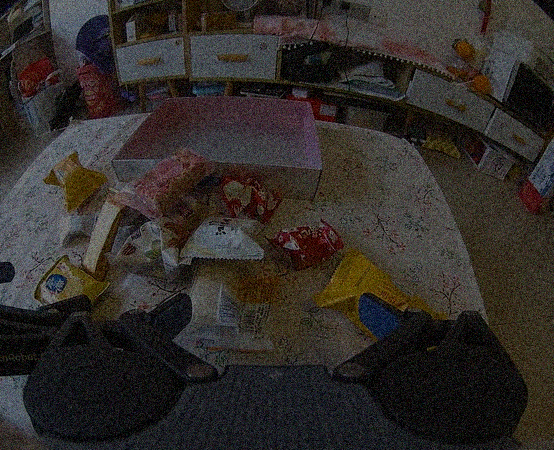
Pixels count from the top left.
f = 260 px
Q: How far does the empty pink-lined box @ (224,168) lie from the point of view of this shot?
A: 10.4 inches.
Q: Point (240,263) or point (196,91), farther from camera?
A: Point (196,91).
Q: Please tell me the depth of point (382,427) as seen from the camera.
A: 1.4 inches.
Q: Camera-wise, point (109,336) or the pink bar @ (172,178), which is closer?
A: Point (109,336).
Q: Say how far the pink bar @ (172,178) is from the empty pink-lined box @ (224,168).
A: 2.6 inches.
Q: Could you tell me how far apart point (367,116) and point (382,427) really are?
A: 47.4 inches.
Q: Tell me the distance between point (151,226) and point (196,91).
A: 42.6 inches.
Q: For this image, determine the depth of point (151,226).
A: 7.6 inches.
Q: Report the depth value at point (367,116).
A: 40.1 inches.
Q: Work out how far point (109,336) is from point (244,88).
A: 44.7 inches.
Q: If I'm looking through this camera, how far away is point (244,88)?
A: 38.8 inches.
